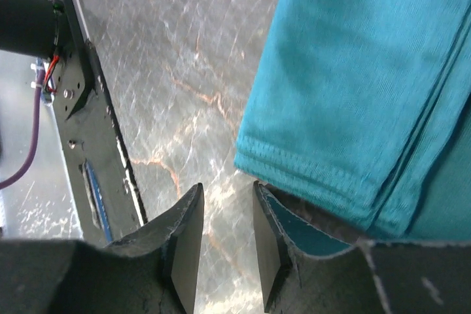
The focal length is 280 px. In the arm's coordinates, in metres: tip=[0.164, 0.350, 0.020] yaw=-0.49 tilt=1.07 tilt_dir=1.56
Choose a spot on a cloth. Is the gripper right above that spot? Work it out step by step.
Cloth: at (372, 62)
Going straight down, the gripper lands at: (244, 187)
Gap right in the image ≈ 0.069 m
Gap up in the image ≈ 0.055 m
Image right, in the arm's axes = (cos(yaw), sin(yaw)) = (cos(-0.49), sin(-0.49)) = (0.882, -0.471)
Image up, in the arm's axes = (-sin(yaw), cos(yaw)) = (0.471, 0.882)
Move = gap right * image right + gap up * image up = 0.069 * (0.882, -0.471) + 0.055 * (0.471, 0.882) = (0.087, 0.016) m
New position = tip + move = (0.164, 0.350) + (0.087, 0.016) = (0.251, 0.366) m
Length of the move = sqrt(0.087^2 + 0.016^2) = 0.088 m
Lined up (within 0.02 m)? 0.088 >= 0.02, so no
